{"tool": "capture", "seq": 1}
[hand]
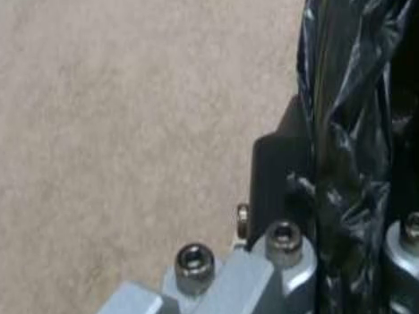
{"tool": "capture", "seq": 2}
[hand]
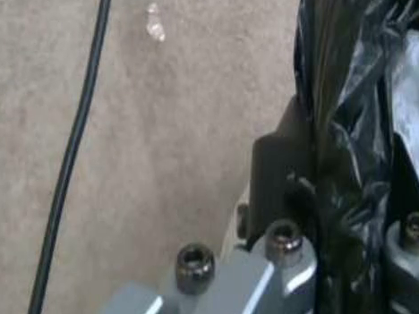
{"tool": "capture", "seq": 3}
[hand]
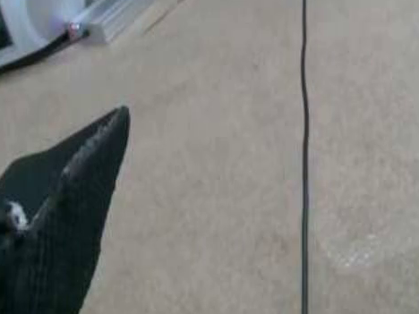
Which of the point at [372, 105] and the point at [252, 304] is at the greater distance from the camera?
the point at [372, 105]
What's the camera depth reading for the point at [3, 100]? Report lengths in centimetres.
105.4 cm
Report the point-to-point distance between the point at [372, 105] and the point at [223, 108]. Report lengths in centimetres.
28.4 cm
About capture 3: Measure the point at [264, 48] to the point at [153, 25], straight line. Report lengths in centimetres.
33.6 cm
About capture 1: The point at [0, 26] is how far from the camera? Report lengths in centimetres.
76.1 cm
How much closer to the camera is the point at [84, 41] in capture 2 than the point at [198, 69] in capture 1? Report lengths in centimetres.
21.9 cm
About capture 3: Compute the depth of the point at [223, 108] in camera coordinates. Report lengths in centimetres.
85.6 cm
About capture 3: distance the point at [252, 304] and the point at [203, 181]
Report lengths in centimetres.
21.2 cm
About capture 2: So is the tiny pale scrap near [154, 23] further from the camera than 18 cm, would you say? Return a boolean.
true
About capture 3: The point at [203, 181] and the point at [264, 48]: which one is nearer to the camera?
the point at [203, 181]
